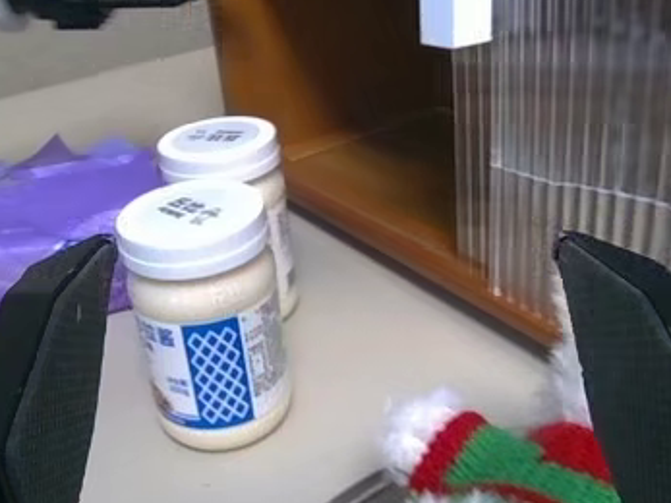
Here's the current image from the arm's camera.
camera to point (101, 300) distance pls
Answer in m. 0.101m
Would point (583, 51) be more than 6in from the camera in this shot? yes
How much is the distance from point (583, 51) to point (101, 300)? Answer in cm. 21.5cm
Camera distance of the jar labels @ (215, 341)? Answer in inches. 11.1in
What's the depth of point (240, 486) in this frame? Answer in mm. 290mm
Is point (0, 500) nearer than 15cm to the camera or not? yes
